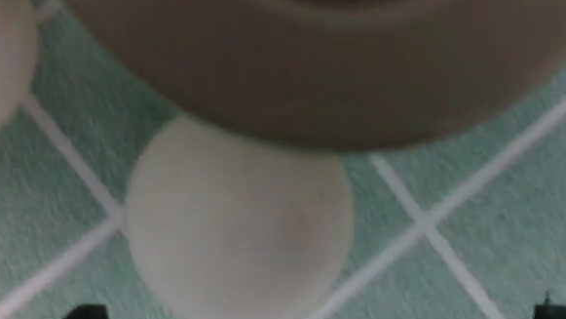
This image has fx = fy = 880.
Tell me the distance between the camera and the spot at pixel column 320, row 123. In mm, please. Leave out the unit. 86
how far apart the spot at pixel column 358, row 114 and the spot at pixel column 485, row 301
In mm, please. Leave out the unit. 104
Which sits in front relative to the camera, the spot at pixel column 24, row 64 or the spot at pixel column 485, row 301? spot at pixel column 24, row 64
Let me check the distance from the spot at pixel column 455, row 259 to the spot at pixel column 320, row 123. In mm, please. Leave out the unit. 100
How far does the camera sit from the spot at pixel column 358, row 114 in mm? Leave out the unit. 86
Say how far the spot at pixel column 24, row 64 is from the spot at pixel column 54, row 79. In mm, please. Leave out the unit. 21
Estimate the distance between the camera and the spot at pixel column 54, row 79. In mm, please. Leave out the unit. 168
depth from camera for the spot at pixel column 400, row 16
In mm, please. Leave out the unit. 87
